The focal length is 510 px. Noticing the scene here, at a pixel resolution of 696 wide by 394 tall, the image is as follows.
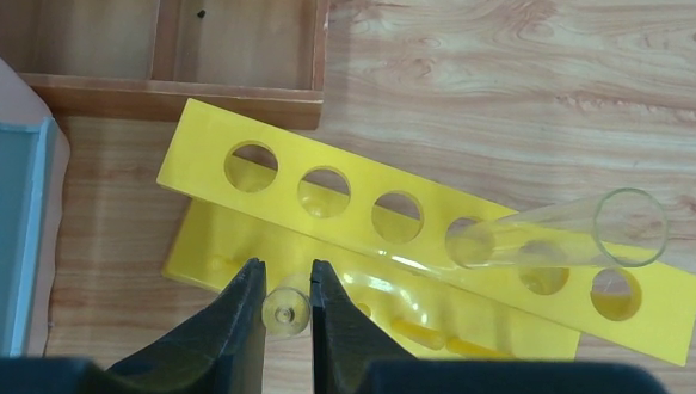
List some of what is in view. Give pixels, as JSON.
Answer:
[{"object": "small clear tube seen end-on", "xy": [287, 309]}]

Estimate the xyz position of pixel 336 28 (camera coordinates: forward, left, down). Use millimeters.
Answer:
(321, 8, -105)

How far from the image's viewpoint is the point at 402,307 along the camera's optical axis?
11.23 inches

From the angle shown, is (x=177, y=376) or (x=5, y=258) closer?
(x=177, y=376)

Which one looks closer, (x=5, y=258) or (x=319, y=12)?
(x=5, y=258)

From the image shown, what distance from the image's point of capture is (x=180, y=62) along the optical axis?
11.86 inches

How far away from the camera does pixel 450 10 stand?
333 millimetres

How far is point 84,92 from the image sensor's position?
0.833ft

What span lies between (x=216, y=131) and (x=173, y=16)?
12.2 centimetres

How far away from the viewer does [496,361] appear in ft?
0.115

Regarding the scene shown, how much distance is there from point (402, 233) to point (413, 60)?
14.6 cm

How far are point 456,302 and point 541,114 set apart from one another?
0.132 meters

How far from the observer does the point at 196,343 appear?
0.275 ft

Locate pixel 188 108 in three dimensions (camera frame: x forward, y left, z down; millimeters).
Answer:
(209, 66, -37)

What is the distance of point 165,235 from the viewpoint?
28.7cm

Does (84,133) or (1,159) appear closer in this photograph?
(1,159)

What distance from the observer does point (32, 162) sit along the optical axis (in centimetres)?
16.8

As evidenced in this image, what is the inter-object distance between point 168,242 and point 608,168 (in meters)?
0.268
